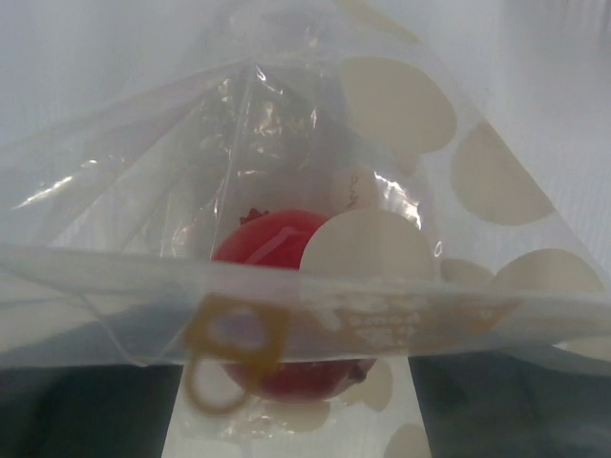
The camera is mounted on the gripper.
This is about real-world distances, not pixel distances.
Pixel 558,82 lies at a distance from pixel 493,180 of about 5.7 cm.
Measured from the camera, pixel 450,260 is 19.4 cm away.
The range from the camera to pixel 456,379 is 9.3 cm.
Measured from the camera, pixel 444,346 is 10.2 cm away.
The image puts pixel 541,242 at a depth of 19.8 cm.
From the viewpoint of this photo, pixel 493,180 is 19.1 cm away.
